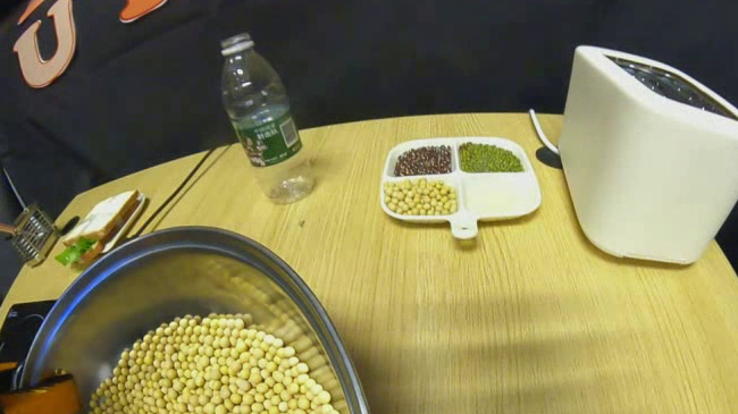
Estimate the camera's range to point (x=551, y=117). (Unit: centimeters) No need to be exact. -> The camera is 52 centimeters from point (x=551, y=117).
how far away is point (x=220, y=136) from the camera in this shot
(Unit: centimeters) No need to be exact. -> The camera is 69 centimeters from point (x=220, y=136).
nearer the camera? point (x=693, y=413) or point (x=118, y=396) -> The closer one is point (x=693, y=413).
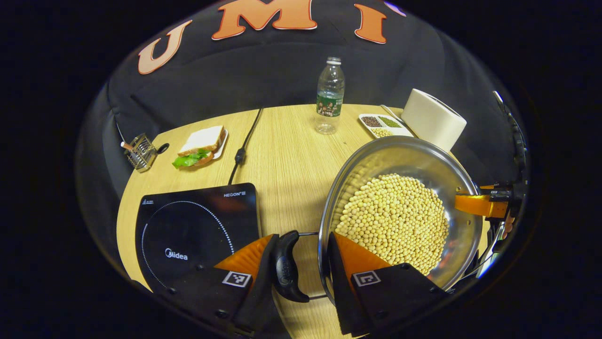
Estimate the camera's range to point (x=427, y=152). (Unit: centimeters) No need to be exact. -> The camera is 17 centimeters from point (x=427, y=152).
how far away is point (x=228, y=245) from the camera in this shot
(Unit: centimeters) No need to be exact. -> The camera is 14 centimeters from point (x=228, y=245).
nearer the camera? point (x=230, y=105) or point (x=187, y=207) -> The closer one is point (x=187, y=207).
